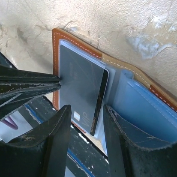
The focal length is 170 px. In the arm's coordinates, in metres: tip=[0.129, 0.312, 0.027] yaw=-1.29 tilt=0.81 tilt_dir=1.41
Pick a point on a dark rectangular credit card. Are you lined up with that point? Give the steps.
Dark rectangular credit card: pixel (81, 83)
Spot straight below the gripper: (91, 105)
Error right in the image ≈ -0.012 m
Error up in the image ≈ 0.018 m
Image right, in the arm's axes = (cos(yaw), sin(yaw)) = (cos(-1.29), sin(-1.29)) = (0.277, -0.961)
Image up, in the arm's axes = (-sin(yaw), cos(yaw)) = (0.961, 0.277)
Move = error right × image right + error up × image up = -0.012 × (0.277, -0.961) + 0.018 × (0.961, 0.277) = (0.014, 0.017) m
Goal = tip + move = (0.129, 0.312) + (0.014, 0.017) = (0.143, 0.329) m
Distance to move = √(0.014² + 0.017²) = 0.022 m
Lined up (within 0.02 m)? 0.022 ≥ 0.02, so no
